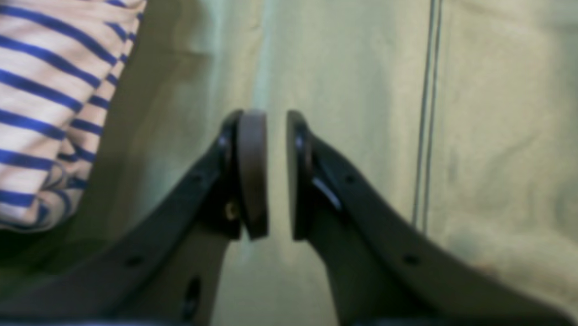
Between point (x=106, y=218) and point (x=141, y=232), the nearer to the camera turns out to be point (x=141, y=232).
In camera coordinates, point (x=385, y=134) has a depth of 0.214m.
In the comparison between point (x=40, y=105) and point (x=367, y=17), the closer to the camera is point (x=40, y=105).
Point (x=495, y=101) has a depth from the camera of 0.229m.
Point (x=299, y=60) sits 0.219m from the camera.
